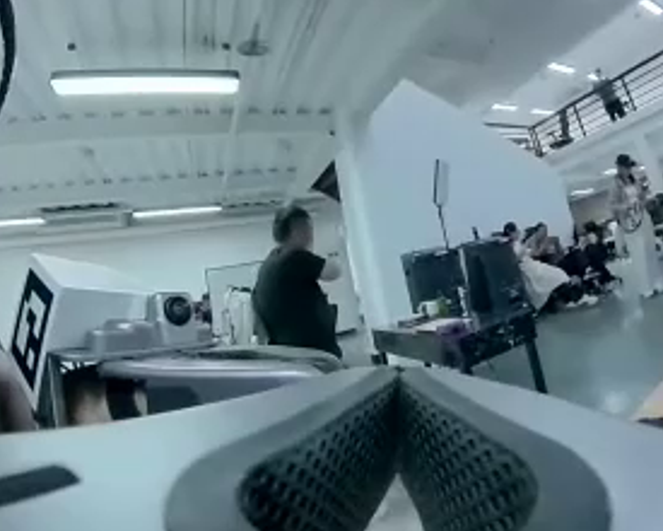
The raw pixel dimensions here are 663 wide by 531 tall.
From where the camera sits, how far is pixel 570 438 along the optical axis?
61mm

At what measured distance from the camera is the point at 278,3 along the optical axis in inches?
72.26

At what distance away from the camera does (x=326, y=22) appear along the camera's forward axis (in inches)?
80.97

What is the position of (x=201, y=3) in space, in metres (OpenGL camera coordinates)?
(-0.815, 1.444, -1.759)

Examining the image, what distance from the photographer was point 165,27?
1.90 m

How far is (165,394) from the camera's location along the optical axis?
0.511 ft

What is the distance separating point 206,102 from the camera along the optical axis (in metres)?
2.85

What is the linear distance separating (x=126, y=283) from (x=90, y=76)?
221.9 centimetres

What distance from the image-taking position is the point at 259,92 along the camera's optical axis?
2.83 metres

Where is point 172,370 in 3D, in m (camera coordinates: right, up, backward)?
(-0.068, -0.045, -0.156)

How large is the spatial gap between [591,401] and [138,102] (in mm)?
3794

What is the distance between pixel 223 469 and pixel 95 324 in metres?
0.16

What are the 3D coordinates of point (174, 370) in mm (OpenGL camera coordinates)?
(-67, -45, -156)

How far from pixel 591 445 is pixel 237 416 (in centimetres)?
7.7

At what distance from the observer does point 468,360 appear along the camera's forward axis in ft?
5.17

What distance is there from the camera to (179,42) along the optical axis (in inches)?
81.31
